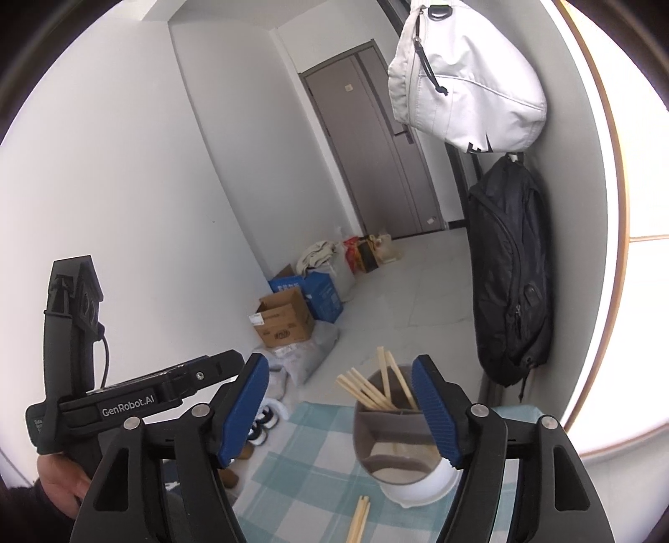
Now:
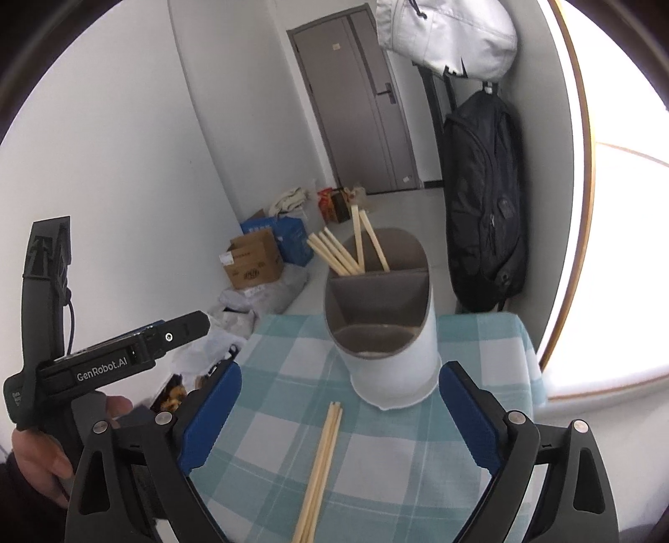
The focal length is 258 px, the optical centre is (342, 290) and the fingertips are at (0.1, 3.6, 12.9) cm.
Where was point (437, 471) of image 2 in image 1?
out of view
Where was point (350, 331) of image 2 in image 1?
[376, 457]
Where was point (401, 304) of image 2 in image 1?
[422, 432]
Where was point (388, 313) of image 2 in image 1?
[411, 437]
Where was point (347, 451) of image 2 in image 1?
[372, 537]
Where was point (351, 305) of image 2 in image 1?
[377, 429]
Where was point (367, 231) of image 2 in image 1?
[391, 366]
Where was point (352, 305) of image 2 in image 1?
[378, 429]
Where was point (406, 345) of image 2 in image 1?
[425, 477]
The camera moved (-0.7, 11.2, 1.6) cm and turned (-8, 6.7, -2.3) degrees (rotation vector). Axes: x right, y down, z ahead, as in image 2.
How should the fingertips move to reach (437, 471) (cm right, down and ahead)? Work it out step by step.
Same point in image 1: out of view, so can't triangulate
Depth ≈ 19.9 cm
Right of the camera ≈ 9.6 cm
Down from the camera ≈ 18.2 cm
Offset = (right, down, depth) − fingertips = (9.6, 18.2, 19.9) − (0.1, 3.6, 12.9) = (9.5, 14.6, 7.0) cm
Would closing now pinch that exact spot? no
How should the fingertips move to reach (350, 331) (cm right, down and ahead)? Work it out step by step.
Same point in image 1: (376, 457)
Lens distortion: too large to triangulate
Depth ≈ 25.2 cm
Right of the camera = (x − centre x) × depth ÷ focal length = (350 − 342) × 25.2 ÷ 258 = 0.8 cm
Down from the camera = (y − centre y) × depth ÷ focal length = (331 − 290) × 25.2 ÷ 258 = 4.0 cm
Offset = (right, down, depth) − fingertips = (0.8, 4.0, 25.2) − (0.1, 3.6, 12.9) = (0.7, 0.4, 12.3) cm
Would closing now pinch that exact spot? no
